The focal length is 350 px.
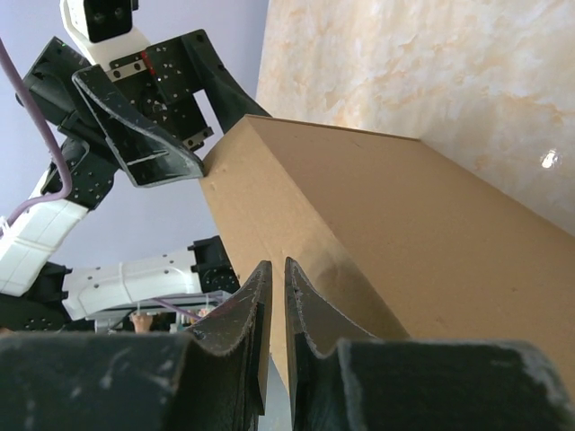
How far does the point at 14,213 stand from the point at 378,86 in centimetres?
44.5

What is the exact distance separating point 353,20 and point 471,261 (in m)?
0.393

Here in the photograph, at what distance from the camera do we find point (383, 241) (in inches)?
6.41

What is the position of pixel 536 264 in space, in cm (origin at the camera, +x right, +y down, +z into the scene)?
(13.5, 2.5, 18.8)

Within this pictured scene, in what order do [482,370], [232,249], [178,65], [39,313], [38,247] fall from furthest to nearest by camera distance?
[39,313] > [38,247] > [178,65] > [232,249] > [482,370]

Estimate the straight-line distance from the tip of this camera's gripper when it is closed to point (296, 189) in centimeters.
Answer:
5.0

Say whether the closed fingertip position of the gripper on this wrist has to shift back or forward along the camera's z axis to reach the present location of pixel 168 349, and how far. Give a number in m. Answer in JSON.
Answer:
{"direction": "back", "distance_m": 0.116}

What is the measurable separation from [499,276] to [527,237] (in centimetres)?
6.6

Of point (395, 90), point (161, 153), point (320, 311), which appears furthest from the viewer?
point (395, 90)

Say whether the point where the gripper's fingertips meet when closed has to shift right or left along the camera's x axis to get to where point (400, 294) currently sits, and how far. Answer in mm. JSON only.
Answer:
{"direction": "right", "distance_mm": 47}

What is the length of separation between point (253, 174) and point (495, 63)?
0.219 meters

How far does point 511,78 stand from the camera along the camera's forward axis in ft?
0.869

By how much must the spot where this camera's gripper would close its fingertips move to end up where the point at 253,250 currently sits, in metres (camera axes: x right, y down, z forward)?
(-0.014, -0.003, 0.041)

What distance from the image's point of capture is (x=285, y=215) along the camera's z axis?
0.596ft

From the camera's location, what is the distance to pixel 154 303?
843 millimetres

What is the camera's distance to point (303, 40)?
0.577 m

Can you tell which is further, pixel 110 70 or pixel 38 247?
pixel 38 247

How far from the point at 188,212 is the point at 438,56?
678 millimetres

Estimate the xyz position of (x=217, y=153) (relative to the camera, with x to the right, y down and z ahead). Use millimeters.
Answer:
(-50, -47, 252)

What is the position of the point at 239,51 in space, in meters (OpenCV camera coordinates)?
(-0.107, -0.371, 0.779)

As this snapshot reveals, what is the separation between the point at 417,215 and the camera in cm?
19.5

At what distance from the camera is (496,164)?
0.274 metres

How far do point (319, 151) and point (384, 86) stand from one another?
21.1 cm

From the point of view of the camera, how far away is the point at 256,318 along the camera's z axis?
9.3 centimetres

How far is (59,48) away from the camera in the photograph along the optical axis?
1.049 ft

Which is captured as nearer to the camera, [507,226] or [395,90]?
[507,226]
